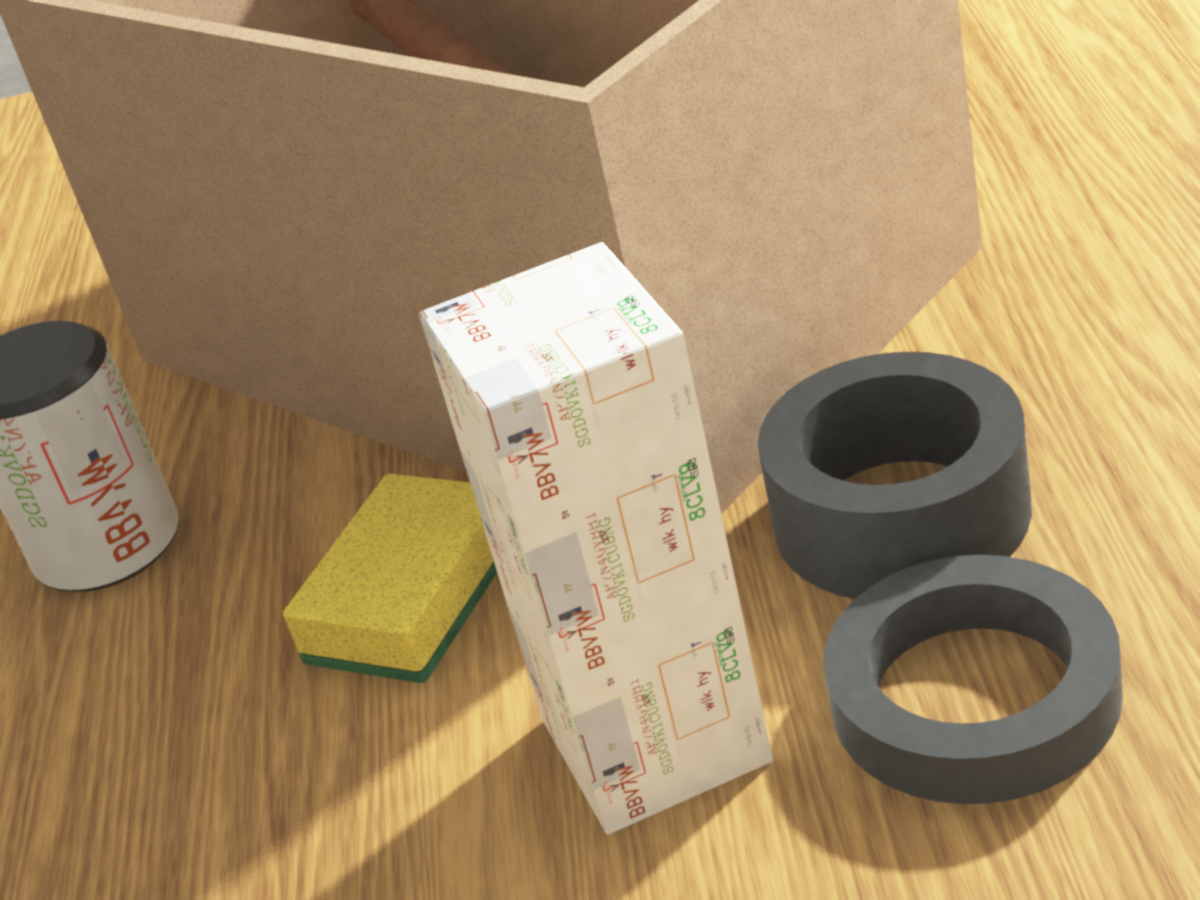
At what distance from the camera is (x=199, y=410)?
103.3cm

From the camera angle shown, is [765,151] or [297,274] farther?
[297,274]

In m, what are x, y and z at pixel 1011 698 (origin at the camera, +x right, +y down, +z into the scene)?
(0.158, 0.095, 0.752)

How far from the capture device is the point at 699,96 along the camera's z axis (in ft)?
2.583

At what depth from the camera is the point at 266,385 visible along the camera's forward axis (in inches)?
39.97

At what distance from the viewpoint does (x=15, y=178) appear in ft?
4.299

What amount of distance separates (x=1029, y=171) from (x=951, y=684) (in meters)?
0.392

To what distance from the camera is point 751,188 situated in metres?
0.832

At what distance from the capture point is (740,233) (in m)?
0.834

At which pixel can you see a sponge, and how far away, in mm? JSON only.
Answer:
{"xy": [395, 582], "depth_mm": 834}

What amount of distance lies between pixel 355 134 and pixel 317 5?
0.301 metres

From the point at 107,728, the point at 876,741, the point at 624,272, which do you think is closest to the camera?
the point at 624,272

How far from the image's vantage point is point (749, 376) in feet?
2.844

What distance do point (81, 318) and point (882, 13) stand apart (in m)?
0.515

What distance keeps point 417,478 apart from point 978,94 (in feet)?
1.468

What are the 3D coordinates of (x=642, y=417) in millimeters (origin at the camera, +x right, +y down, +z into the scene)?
(14, -11, 645)

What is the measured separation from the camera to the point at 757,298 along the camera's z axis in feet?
2.810

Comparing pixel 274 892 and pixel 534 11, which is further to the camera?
pixel 534 11
